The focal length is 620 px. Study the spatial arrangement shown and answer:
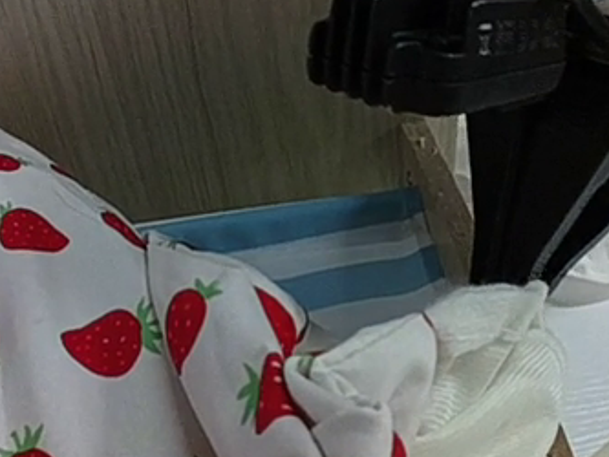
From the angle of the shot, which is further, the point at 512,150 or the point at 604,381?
the point at 604,381

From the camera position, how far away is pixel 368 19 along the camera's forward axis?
10.7 centimetres

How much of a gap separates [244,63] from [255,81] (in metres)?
0.011

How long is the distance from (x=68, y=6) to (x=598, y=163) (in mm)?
216

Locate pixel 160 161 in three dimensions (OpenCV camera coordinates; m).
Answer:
(-0.071, -0.033, 0.302)

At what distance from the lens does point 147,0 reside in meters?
0.247

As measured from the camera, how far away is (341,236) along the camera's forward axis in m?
0.283

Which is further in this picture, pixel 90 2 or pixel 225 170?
pixel 225 170

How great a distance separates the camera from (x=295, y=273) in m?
0.272

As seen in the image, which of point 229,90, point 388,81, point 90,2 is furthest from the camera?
point 229,90

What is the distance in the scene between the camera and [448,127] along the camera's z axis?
29.9cm

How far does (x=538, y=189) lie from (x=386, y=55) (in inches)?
3.24

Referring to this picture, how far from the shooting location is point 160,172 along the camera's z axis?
0.306 meters

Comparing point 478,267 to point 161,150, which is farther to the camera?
point 161,150

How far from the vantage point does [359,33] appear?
10.8 cm

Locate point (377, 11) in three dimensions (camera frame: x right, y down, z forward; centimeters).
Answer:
(1.3, -3.7, 10.3)

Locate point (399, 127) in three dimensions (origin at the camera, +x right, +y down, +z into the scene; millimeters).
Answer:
(47, -50, 301)

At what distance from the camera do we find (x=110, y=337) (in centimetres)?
12.1

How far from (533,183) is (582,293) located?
0.223 metres

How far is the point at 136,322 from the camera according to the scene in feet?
0.409

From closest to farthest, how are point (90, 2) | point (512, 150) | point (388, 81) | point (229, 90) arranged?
point (388, 81)
point (512, 150)
point (90, 2)
point (229, 90)
